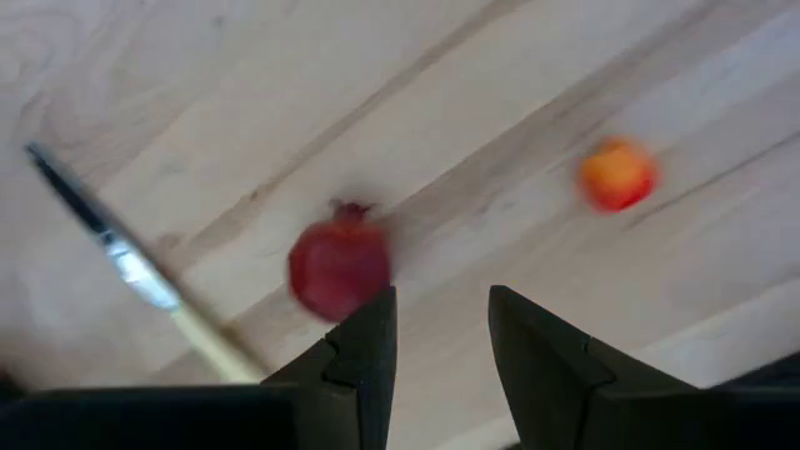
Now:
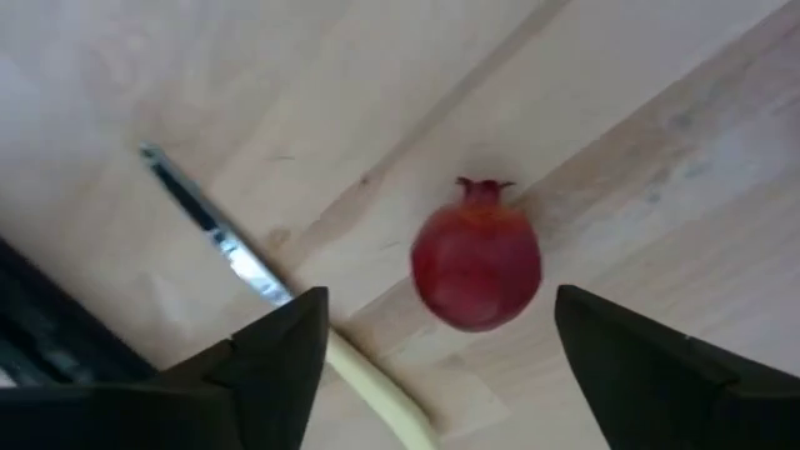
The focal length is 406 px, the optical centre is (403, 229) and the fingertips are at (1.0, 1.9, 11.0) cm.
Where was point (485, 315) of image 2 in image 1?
[348, 311]
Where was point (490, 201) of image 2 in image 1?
[355, 221]
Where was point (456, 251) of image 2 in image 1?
[325, 261]
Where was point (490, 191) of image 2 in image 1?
[355, 213]
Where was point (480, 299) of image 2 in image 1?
[343, 299]
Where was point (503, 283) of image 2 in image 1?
[361, 287]
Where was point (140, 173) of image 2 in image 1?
[22, 167]
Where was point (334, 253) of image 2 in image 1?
[221, 258]
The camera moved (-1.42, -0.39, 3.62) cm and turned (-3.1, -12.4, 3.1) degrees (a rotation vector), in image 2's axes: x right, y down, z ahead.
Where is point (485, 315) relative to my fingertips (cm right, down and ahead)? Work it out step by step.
Same point in image 1: (348, 311)
Lens distortion: small
With the camera's turn undone = (348, 311) rotated by (3.1, 12.4, -3.1) degrees = (440, 288)
Disparity in x = 440 - 485 = -45 px
Pixels from centre = 440 - 403 = 37 px
Depth = (focal length * move right - pixels from centre * move ahead) / disparity = (406 * (-1.42) - 37 * 3.62) / (-45) = (-576.52 - 133.94) / (-45) = -710.46 / (-45) = 15.8 cm
Right of the camera = (x - centre x) * depth / focal length = (485 - 403) * 15.8 / 406 = 3.2 cm
Down from the camera = (y - centre y) * depth / focal length = (315 - 229) * 15.8 / 406 = 3.3 cm
From the fingertips = (right, down, depth) - fingertips = (3.2, 3.3, 15.8) - (1.0, 1.9, 11.0) = (2.2, 1.4, 4.8) cm
If I closed now, would that point be between the fingertips? no
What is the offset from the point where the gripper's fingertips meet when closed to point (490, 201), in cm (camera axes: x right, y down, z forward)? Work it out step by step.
Same point in image 1: (355, 221)
Lens distortion: small
With the camera's turn undone = (355, 221) rotated by (3.1, 12.4, -3.1) degrees = (442, 199)
Disparity in x = 442 - 490 = -48 px
Pixels from centre = 442 - 403 = 39 px
Depth = (focal length * move right - pixels from centre * move ahead) / disparity = (406 * (-1.42) - 39 * 3.62) / (-48) = (-576.52 - 141.18) / (-48) = -717.7 / (-48) = 15.0 cm
Right of the camera = (x - centre x) * depth / focal length = (490 - 403) * 15.0 / 406 = 3.2 cm
Down from the camera = (y - centre y) * depth / focal length = (201 - 229) * 15.0 / 406 = -1.0 cm
From the fingertips = (right, down, depth) - fingertips = (3.2, -1.0, 15.0) - (1.0, 1.9, 11.0) = (2.2, -2.9, 4.0) cm
If I closed now, would that point be between the fingertips? no
